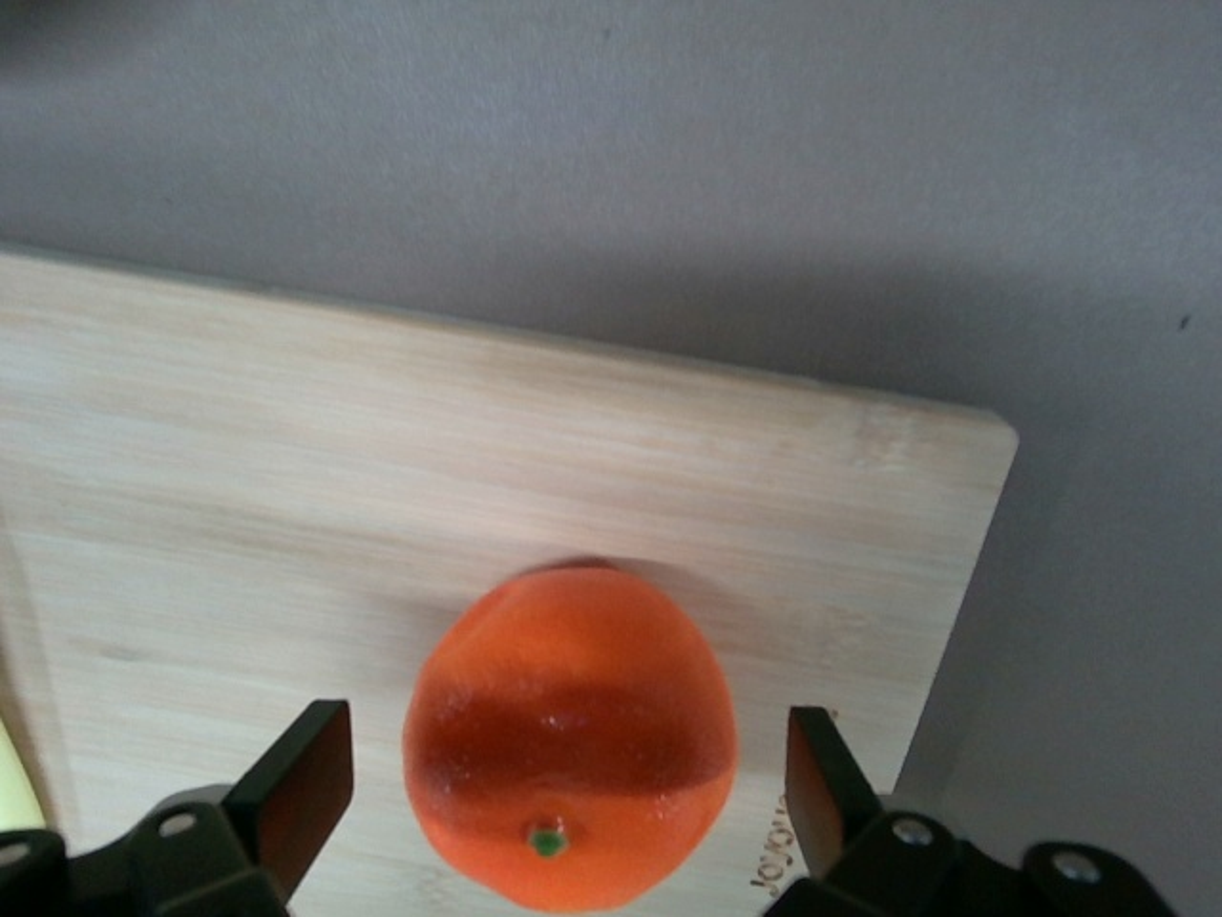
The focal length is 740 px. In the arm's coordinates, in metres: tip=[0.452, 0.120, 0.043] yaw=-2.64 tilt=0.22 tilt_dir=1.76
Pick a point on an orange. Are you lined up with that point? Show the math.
Orange: at (569, 736)
Spot straight below the gripper: (570, 746)
Gap right in the picture ~ 0.002 m
Gap up in the picture ~ 0.015 m
Picture right, in the arm's axes = (cos(yaw), sin(yaw)) = (cos(-2.64), sin(-2.64)) = (-0.877, -0.481)
Picture up, in the arm's axes = (-sin(yaw), cos(yaw)) = (0.481, -0.877)
Move = gap right * picture right + gap up * picture up = 0.002 * (-0.877, -0.481) + 0.015 * (0.481, -0.877) = (0.005, -0.014) m
Target = tip + move = (0.452, 0.120) + (0.005, -0.014) = (0.457, 0.106) m
Distance to move = sqrt(0.005**2 + (-0.014)**2) = 0.015 m
Lined up (within 0.02 m)? 0.015 < 0.02, so yes
